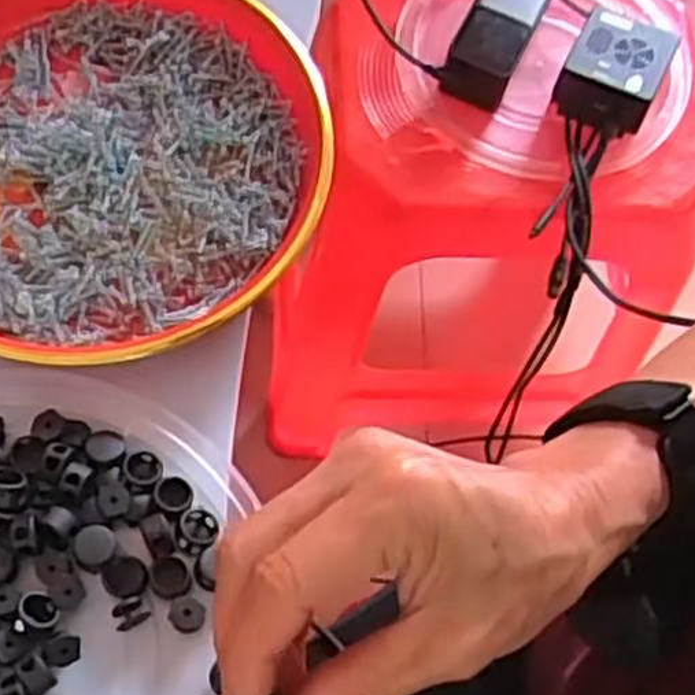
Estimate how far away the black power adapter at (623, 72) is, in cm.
76.1
